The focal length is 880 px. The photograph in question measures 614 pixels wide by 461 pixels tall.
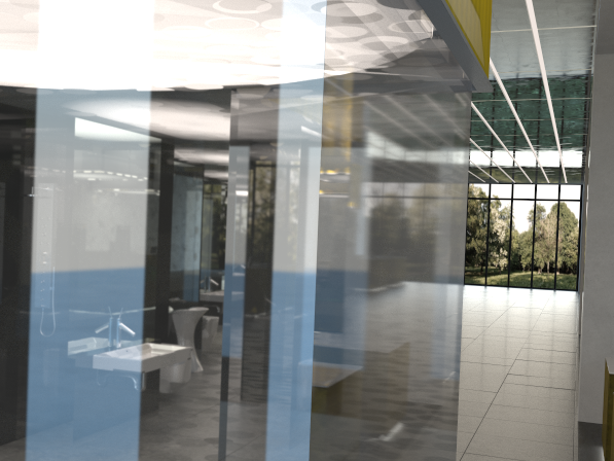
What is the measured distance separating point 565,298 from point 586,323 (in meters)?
31.4

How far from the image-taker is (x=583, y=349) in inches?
539

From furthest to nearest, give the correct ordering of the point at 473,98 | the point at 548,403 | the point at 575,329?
1. the point at 575,329
2. the point at 473,98
3. the point at 548,403

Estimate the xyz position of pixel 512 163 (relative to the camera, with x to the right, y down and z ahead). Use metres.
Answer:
(8.39, -2.80, 38.85)

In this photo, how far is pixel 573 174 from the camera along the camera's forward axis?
1745 inches

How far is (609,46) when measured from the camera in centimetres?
1317

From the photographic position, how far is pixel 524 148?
3279 centimetres

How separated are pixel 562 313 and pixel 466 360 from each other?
53.2 feet

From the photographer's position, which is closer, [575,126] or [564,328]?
[575,126]

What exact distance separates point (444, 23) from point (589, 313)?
9.24m

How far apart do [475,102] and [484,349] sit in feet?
19.4

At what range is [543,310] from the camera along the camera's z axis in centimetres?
3585

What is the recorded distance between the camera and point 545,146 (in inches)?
1259

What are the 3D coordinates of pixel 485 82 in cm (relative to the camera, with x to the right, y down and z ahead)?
(139, -118, 739)

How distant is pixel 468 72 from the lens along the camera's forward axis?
695 cm

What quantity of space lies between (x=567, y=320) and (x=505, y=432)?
789 inches

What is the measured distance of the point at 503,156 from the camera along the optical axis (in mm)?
36128

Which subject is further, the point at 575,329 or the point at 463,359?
the point at 575,329

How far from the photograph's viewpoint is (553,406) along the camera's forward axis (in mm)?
14726

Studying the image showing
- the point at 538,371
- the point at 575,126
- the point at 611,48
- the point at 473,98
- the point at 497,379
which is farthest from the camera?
the point at 575,126

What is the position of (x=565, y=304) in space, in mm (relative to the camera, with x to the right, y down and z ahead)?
(10854, 3204, 40219)

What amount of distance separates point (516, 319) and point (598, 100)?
18132mm

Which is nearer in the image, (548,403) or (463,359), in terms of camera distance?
(548,403)
